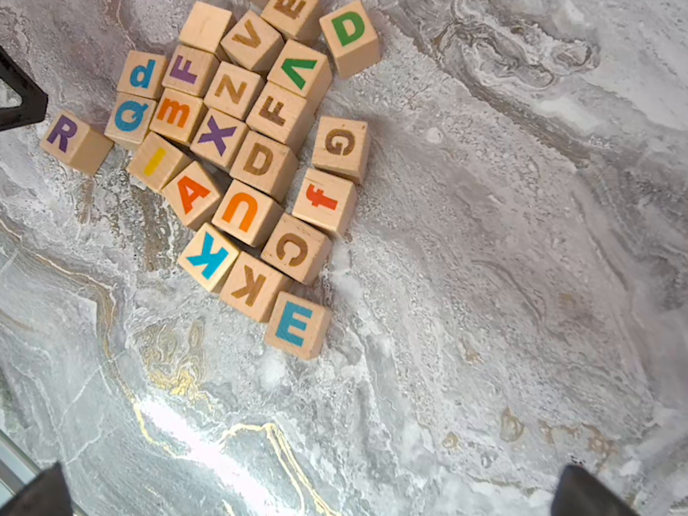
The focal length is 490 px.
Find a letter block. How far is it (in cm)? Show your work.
Location: (301, 321)
Edge pixels: (270, 317), (325, 335)
Apparent size = √((325 − 270)² + (335 − 317)²) = 58 px
Real size ≈ 3.3 cm
Distance = focal length × real size / apparent size = 490 × 3.3 / 58 = 27.9 cm
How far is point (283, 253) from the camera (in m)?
0.289
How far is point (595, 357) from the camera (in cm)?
27.4
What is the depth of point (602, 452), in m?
0.264
